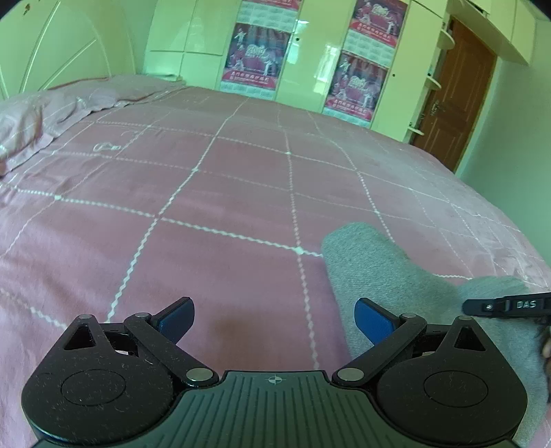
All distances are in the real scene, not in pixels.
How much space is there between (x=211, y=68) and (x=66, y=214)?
66.57 inches

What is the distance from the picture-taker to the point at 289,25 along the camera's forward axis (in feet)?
4.18

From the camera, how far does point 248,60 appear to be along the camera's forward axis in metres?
1.43

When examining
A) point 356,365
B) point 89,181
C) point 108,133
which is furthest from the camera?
point 108,133

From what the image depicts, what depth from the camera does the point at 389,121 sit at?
1724 millimetres

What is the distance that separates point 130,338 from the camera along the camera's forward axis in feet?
0.27

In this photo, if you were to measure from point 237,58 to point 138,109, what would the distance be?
1.25 m

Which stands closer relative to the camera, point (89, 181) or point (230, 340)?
point (230, 340)

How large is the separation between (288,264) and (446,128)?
2915 millimetres

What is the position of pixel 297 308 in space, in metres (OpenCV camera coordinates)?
(0.018, 0.054, 0.199)

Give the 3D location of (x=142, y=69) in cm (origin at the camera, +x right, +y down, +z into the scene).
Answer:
(-93.6, -121.1, 135.3)

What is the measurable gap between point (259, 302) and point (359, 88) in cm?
189.8

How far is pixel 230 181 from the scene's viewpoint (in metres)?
0.34

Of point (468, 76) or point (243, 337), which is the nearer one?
point (243, 337)

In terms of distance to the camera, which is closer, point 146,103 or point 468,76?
point 146,103

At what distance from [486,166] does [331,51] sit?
2.14m

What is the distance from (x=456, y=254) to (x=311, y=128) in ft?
2.00

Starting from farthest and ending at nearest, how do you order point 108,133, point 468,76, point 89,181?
point 468,76 > point 108,133 > point 89,181

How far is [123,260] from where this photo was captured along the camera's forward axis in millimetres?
187

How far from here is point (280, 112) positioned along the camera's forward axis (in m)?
0.92

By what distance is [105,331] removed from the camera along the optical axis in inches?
3.11

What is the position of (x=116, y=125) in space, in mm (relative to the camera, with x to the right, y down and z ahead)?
(-332, -239, 428)

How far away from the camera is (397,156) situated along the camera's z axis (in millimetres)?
818
